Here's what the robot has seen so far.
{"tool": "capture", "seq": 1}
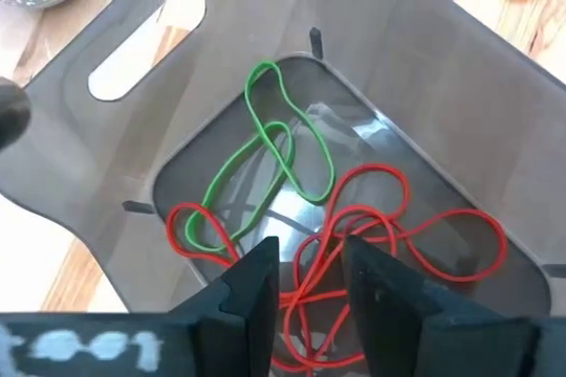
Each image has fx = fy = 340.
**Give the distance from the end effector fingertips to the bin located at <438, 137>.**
Approximately 3.7 inches

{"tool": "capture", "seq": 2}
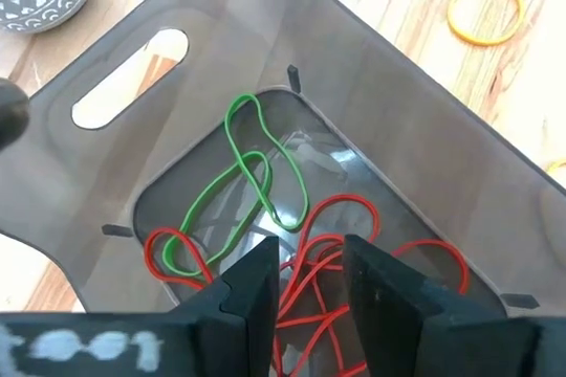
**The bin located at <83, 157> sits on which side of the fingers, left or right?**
Left

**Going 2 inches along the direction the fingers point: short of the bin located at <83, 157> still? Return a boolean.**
True

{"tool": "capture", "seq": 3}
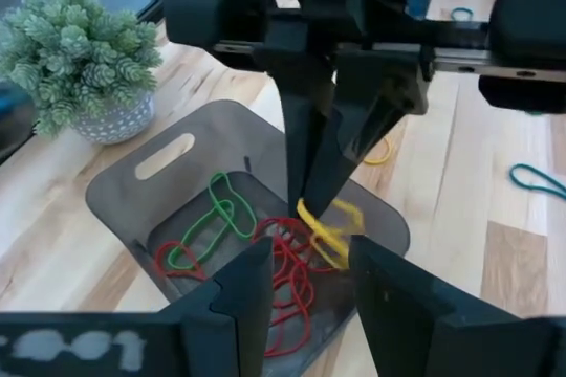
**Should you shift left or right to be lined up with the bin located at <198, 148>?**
Left

